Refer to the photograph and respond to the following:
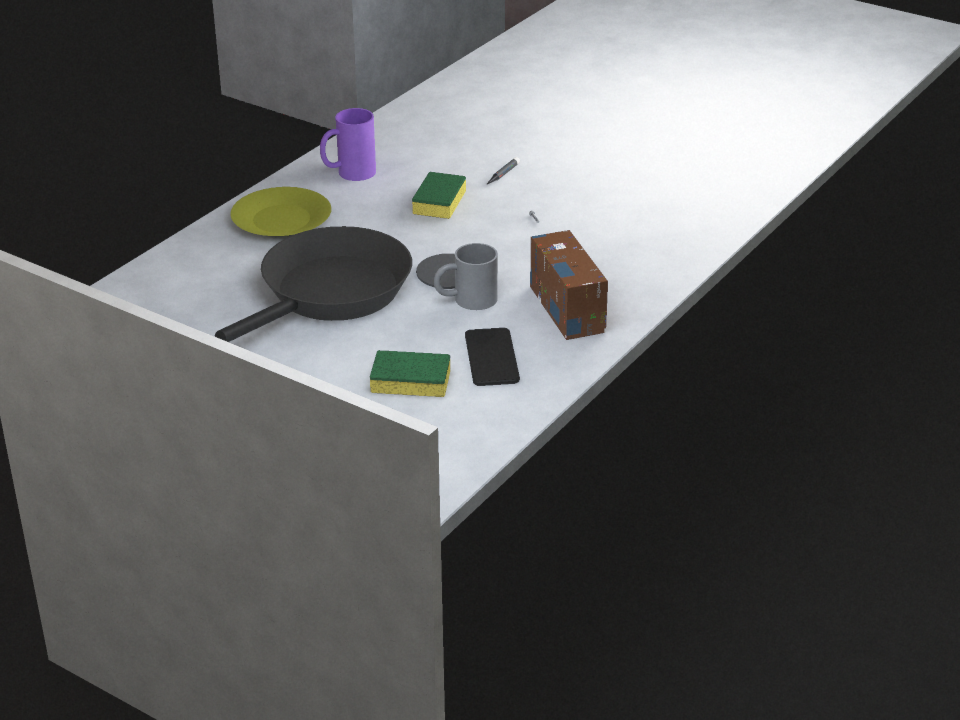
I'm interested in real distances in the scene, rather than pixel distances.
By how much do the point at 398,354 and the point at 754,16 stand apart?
4.886ft

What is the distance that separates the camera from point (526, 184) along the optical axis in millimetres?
3046

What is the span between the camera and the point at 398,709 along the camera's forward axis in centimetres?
247.0

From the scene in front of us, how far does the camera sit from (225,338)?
2.523 meters

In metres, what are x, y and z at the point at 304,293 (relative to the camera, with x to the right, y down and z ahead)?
(-0.278, -0.105, 2.742)

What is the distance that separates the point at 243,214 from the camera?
115.70 inches

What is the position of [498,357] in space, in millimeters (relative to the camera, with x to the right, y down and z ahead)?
(28, -4, 2583)

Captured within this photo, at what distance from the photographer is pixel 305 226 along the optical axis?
2.913 meters

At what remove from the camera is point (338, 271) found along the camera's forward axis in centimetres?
279.7

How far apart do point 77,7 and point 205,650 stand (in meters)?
3.220

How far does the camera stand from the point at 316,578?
7.977 ft

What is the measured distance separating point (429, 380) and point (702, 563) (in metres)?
0.927

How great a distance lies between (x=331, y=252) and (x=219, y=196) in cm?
161.6

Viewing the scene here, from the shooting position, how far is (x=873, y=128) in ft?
10.614

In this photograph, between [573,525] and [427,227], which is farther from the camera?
[573,525]

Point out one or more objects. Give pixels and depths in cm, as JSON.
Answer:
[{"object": "plate", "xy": [280, 211], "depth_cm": 296.2}, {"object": "phone", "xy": [491, 356], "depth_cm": 258.5}]

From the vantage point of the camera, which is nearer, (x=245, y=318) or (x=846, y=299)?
(x=245, y=318)
